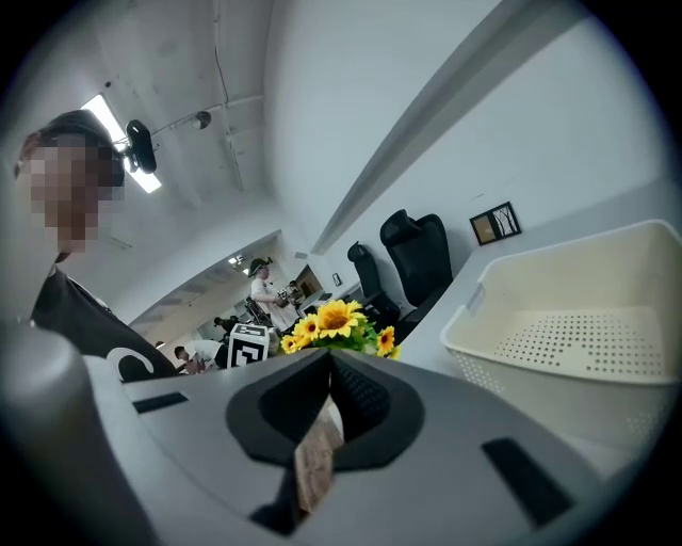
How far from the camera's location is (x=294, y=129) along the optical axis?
45.23 inches

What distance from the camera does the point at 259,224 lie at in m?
2.557

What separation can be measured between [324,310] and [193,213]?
3.269m

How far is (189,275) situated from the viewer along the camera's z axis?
2056mm

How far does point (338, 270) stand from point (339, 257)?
331 millimetres

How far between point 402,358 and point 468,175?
84.7cm

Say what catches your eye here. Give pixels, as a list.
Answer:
- sunflowers (335,324)

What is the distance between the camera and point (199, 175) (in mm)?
1731

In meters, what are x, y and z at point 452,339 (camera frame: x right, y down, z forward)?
(0.177, 0.101, 0.203)

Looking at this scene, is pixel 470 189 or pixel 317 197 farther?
pixel 317 197

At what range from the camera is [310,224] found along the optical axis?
201.3cm

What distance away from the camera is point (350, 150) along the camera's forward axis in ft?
2.883

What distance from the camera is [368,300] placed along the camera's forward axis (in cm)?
114.4

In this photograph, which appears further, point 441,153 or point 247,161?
point 247,161

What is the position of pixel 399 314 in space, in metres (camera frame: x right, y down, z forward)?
(0.581, 0.374, 1.392)

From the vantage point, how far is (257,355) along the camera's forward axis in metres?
0.218

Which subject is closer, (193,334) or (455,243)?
(455,243)

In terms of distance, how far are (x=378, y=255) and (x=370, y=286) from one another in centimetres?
30.6
